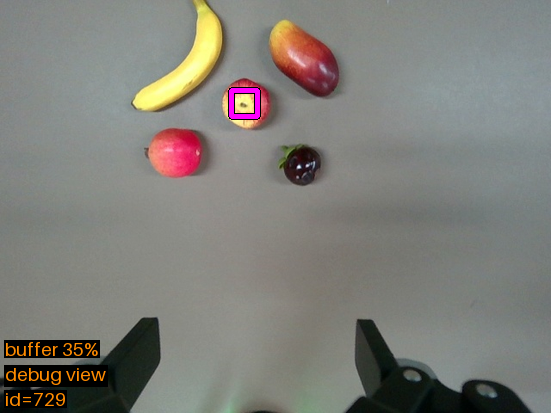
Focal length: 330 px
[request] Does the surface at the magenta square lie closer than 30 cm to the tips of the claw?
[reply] No
